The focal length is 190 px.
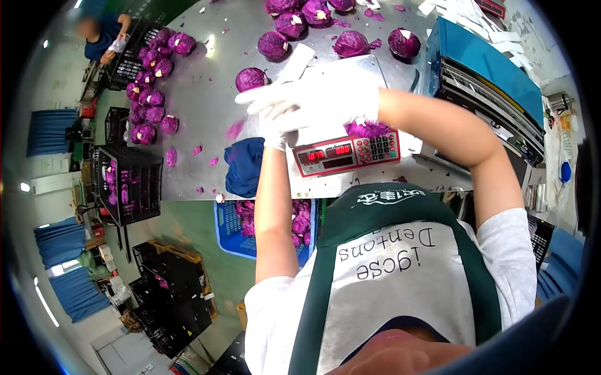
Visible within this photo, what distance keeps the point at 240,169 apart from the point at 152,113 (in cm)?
63.8

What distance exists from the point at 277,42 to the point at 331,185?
1.670ft

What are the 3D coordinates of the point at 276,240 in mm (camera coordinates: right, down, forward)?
(-40, 99, 353)

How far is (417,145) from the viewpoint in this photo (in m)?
0.490

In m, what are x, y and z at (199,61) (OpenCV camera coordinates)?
(-0.463, -0.594, 0.673)

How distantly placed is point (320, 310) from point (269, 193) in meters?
0.260

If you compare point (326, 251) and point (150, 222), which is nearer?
point (326, 251)

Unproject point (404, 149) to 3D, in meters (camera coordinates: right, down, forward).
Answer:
(0.319, -0.116, 0.503)

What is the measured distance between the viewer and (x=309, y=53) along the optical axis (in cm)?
42.5

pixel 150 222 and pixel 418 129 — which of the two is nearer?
pixel 418 129

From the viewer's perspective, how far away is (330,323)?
176 mm

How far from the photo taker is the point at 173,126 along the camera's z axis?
0.731 meters

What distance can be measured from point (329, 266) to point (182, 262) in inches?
81.14

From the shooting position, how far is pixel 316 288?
0.222 m

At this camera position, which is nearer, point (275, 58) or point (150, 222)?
point (275, 58)

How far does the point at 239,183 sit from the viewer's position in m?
0.676

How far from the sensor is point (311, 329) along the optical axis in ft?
0.588

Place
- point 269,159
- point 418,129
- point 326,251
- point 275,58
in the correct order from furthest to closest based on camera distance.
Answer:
1. point 275,58
2. point 269,159
3. point 326,251
4. point 418,129

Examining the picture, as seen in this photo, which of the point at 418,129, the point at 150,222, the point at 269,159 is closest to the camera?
the point at 418,129

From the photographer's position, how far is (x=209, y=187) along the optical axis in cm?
74.5

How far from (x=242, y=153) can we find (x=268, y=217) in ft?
1.113

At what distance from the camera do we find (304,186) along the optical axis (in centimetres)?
61.6

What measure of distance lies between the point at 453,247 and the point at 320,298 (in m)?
0.178
